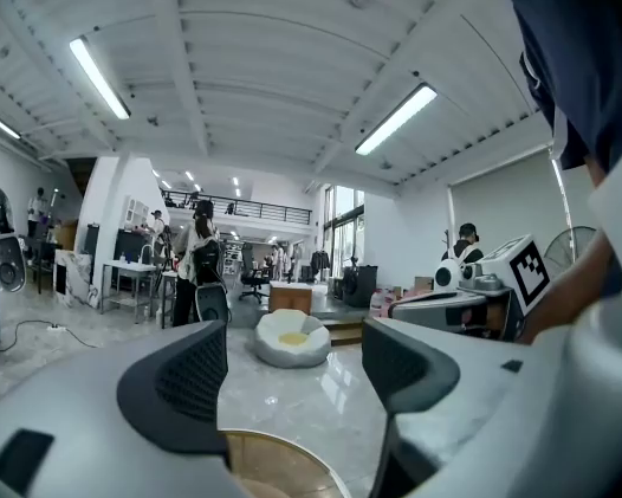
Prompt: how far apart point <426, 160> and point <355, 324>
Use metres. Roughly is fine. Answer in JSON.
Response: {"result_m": 3.1}

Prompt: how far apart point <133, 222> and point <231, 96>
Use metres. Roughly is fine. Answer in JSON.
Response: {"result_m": 4.0}

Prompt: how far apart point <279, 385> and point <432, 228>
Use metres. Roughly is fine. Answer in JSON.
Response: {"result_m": 3.4}

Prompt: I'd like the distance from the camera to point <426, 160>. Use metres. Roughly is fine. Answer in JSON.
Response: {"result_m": 2.7}

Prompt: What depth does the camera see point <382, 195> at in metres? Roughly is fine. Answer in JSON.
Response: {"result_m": 3.7}

